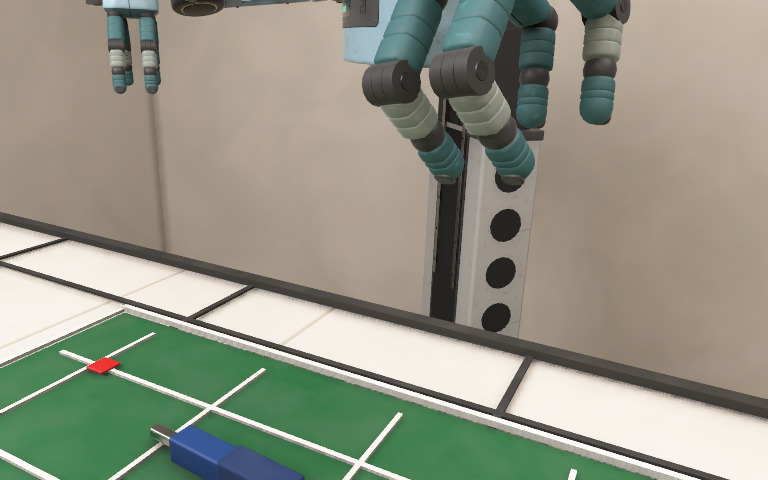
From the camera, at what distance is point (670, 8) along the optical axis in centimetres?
150.5

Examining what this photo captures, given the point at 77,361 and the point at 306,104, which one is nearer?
the point at 77,361

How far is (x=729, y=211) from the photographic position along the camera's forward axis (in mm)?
1568

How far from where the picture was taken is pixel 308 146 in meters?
2.12

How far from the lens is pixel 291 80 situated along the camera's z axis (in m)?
2.07

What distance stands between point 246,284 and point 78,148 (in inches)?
71.43

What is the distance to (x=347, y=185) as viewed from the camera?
2.08 m

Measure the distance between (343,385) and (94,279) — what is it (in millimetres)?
350

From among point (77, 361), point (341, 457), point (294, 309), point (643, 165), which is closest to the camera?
point (341, 457)

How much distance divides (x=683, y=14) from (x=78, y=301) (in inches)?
60.41

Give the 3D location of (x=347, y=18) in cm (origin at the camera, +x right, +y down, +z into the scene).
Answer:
(-5.6, -34.3, 91.3)

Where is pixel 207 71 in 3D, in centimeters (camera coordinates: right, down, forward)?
(-66.7, -63.6, 222.9)

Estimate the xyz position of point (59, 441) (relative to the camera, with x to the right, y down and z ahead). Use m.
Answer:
(-0.209, 0.130, 0.381)

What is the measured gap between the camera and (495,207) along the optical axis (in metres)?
0.95

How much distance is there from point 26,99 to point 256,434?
1.98 m

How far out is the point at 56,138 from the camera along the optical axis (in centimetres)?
205.2

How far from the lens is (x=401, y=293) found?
2104mm

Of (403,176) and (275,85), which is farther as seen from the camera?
(275,85)

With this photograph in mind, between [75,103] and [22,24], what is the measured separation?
29.8 cm

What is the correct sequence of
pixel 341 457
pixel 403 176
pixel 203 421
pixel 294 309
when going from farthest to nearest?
1. pixel 403 176
2. pixel 294 309
3. pixel 203 421
4. pixel 341 457

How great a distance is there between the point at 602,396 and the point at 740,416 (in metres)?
0.10

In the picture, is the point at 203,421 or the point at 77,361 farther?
the point at 77,361

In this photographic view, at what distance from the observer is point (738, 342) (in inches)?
64.75
